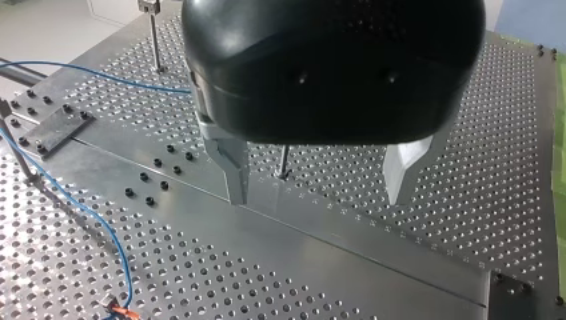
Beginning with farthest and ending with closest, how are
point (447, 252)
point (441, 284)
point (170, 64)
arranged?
point (170, 64)
point (447, 252)
point (441, 284)

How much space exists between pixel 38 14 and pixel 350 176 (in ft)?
6.939

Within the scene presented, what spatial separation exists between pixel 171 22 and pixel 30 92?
12.09 inches

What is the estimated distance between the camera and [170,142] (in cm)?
58.8

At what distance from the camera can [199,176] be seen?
549 mm

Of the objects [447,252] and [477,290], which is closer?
[477,290]

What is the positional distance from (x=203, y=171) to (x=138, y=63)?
11.01 inches

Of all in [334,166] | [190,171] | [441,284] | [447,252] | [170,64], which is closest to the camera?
[441,284]

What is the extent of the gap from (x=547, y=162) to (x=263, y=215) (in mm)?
474

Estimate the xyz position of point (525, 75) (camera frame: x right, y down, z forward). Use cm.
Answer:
(48.7, -19.1, 83.1)

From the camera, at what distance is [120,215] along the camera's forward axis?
0.494 m

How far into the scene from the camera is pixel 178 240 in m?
0.478

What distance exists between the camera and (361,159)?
609mm

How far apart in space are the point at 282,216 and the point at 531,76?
645 millimetres

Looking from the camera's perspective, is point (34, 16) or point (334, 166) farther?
point (34, 16)

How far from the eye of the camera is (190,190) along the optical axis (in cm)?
53.2

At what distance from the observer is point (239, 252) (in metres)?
0.477

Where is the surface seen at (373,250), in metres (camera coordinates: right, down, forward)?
(0.107, 0.100, 0.501)

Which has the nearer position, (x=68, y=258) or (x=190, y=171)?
(x=68, y=258)

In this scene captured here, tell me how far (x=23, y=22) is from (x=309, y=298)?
2.170 m

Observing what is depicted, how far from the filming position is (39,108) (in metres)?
0.603

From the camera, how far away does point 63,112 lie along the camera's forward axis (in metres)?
0.597

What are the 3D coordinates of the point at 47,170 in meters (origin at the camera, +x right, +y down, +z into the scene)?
(-0.309, 0.001, 0.527)
